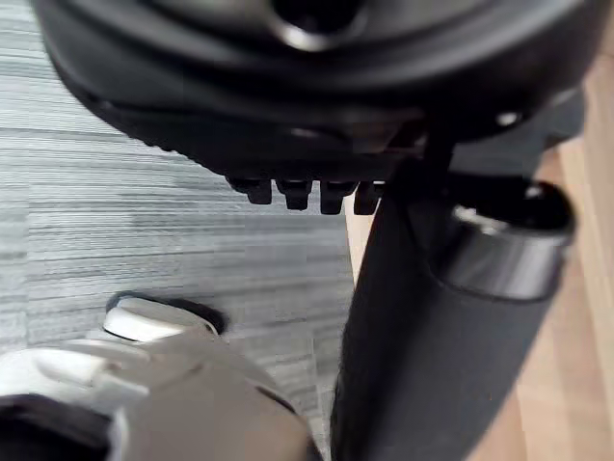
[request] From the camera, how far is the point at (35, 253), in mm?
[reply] 511 millimeters.
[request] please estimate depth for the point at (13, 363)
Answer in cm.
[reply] 13.9 centimeters.
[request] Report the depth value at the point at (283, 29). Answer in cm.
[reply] 4.1 centimeters.
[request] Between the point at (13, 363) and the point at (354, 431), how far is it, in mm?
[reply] 171 millimeters.
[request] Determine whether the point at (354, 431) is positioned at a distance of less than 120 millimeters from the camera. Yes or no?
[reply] Yes.
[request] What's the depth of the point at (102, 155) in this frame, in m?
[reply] 0.571 meters.
